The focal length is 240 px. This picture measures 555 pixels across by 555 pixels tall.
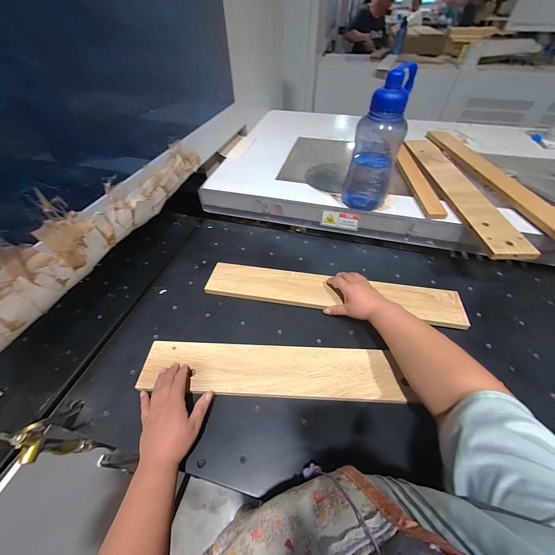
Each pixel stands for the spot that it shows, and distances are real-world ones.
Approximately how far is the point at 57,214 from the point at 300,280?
441mm

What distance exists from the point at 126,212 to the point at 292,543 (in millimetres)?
524

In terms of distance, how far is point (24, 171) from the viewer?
0.666 m

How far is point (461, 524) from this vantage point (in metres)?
0.188

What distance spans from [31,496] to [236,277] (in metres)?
0.554

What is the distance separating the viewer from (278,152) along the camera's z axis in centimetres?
81.8

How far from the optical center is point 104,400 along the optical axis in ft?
1.390

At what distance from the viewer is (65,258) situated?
14.37 inches

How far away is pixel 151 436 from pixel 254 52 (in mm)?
1303

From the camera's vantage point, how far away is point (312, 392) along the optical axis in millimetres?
419

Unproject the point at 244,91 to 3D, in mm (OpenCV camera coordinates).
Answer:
(-137, -769, 1013)

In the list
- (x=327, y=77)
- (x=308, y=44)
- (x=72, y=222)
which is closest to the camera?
(x=72, y=222)

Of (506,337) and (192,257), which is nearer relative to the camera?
(506,337)

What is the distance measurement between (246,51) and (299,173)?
65.2cm

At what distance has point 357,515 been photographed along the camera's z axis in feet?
0.705

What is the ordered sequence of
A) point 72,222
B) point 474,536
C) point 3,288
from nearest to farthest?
1. point 474,536
2. point 3,288
3. point 72,222

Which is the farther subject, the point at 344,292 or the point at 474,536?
the point at 344,292

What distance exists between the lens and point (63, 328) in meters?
0.524

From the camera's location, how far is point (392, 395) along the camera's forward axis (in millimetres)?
412

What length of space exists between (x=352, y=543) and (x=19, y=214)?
0.498 meters

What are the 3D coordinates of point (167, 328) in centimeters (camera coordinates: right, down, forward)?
(-23.1, 10.7, 51.7)

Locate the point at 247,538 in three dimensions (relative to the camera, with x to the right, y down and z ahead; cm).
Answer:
(-2.7, 23.5, 22.1)
